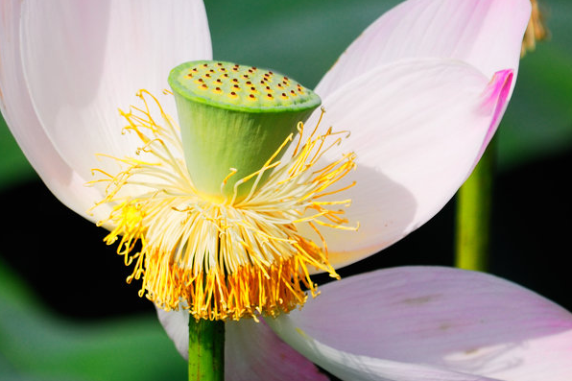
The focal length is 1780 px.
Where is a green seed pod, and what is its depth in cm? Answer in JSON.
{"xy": [234, 119], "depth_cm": 41.9}
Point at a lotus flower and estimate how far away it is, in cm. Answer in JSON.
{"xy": [275, 178], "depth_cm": 45.7}
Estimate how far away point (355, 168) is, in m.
0.466
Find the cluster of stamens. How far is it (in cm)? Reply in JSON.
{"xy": [225, 226], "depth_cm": 44.7}
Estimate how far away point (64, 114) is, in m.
0.460
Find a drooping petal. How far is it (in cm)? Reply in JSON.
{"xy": [458, 343], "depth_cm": 43.3}
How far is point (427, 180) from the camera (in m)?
0.456
